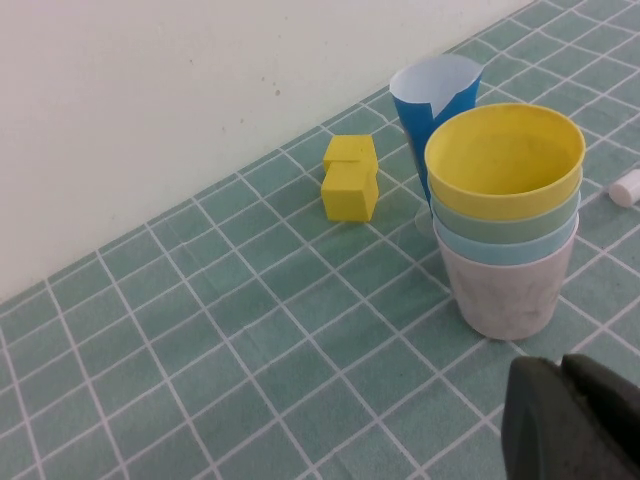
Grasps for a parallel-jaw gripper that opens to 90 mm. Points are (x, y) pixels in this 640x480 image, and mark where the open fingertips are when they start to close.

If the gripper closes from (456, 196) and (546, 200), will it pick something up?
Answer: No

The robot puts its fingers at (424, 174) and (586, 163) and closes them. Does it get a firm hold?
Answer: Yes

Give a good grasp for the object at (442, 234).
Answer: [[422, 194], [591, 186]]

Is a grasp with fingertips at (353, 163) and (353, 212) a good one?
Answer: No

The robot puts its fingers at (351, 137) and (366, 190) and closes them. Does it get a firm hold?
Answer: No

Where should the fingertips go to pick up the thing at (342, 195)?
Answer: [[317, 188], [391, 185]]

